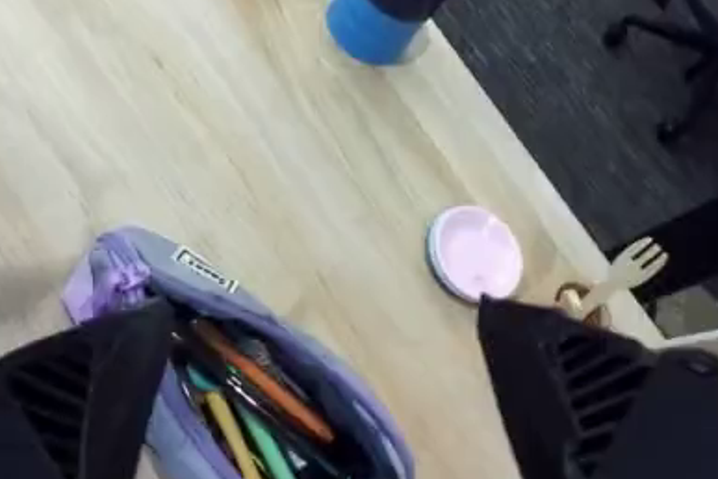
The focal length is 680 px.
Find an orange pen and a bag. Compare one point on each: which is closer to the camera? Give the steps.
Orange pen: pixel (284, 400), depth ≈ 40.0 cm
Bag: pixel (136, 264), depth ≈ 33.5 cm
Depths: 33.5 < 40.0
Answer: bag
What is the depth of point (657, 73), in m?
2.24
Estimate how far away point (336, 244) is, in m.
0.49
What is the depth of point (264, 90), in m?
0.52
